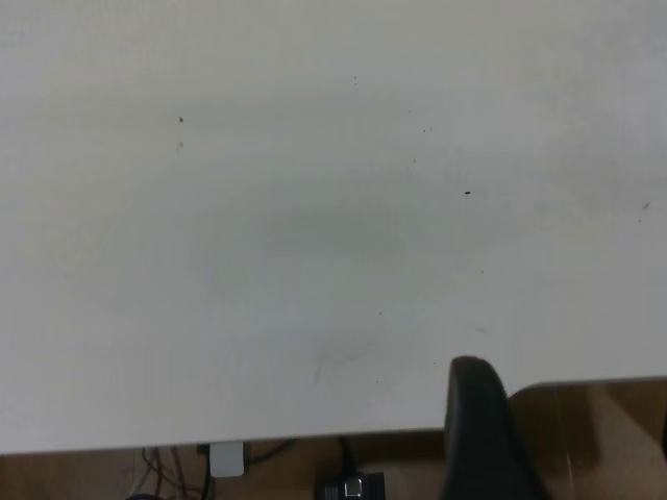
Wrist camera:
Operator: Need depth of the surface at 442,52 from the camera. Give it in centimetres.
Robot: 48.4
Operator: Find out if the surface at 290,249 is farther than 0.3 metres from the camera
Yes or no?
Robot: yes
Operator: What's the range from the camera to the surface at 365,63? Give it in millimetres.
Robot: 481
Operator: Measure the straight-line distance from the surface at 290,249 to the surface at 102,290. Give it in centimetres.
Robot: 12.6
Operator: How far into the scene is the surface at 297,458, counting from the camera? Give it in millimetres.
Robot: 1169
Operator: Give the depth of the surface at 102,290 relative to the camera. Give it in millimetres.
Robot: 424
